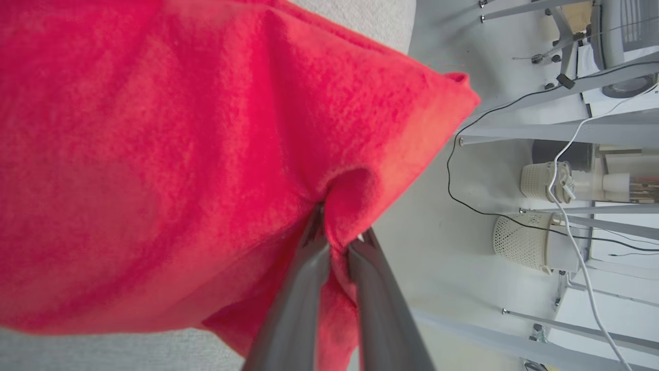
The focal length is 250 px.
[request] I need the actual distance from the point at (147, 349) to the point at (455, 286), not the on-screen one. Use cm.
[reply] The distance is about 116.9 cm.
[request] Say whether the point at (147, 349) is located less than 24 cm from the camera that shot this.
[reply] yes
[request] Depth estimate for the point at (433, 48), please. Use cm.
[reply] I'd say 98.3 cm.
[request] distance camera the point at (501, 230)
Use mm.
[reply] Roughly 1280 mm.
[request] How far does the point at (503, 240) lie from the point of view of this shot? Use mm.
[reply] The depth is 1269 mm.
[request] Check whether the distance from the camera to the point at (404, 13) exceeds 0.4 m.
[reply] no
